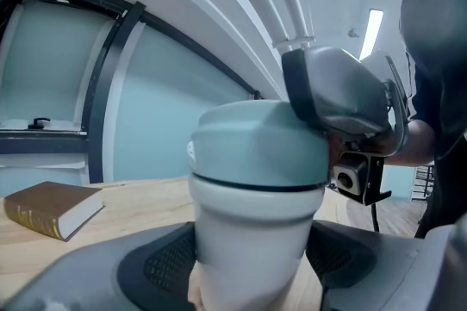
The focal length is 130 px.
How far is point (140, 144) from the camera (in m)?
0.706
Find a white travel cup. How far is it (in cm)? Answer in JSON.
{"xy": [258, 200], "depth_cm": 4.8}
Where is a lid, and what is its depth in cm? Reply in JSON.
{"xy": [253, 142], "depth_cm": 4.7}
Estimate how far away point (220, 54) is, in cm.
103.4
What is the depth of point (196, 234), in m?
0.071
